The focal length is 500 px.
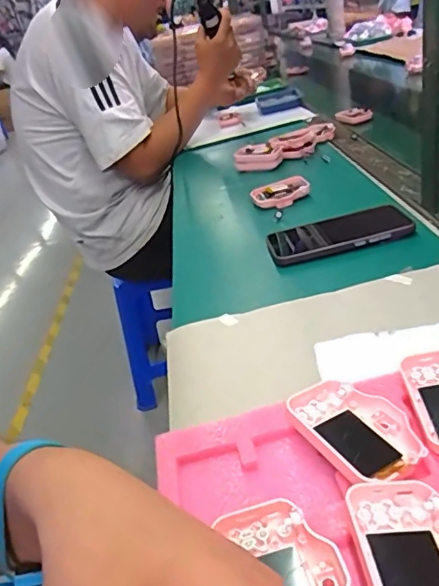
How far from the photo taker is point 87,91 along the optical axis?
3.337ft

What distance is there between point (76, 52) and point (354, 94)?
4.060 ft

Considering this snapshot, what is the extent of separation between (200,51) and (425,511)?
1.098 metres

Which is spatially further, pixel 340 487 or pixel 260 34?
pixel 260 34

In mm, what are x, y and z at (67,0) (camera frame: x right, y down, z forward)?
(-300, -576, 988)

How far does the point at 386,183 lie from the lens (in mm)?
728

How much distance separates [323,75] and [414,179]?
1.558 m

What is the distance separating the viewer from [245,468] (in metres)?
0.334

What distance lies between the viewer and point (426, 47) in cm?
51.0

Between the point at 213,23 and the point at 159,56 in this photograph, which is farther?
the point at 159,56

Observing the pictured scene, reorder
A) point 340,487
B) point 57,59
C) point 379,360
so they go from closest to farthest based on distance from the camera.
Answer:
point 340,487, point 379,360, point 57,59

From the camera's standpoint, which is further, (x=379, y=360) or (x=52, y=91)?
(x=52, y=91)

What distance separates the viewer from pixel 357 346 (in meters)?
0.437

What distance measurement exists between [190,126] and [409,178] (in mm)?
816

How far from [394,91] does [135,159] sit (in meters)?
0.952

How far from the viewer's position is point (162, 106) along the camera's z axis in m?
1.446

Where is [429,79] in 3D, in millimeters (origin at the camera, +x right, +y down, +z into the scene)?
(226, -230, 536)

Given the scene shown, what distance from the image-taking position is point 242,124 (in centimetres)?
122.2

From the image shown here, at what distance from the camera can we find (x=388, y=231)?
564 mm

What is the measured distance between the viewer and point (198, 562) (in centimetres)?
18.9

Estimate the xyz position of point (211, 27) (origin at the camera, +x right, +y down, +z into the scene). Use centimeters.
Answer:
(-1.7, -56.6, 106.5)

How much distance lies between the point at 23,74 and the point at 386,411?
3.404 ft

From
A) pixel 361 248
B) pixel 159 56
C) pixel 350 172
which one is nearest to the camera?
pixel 361 248
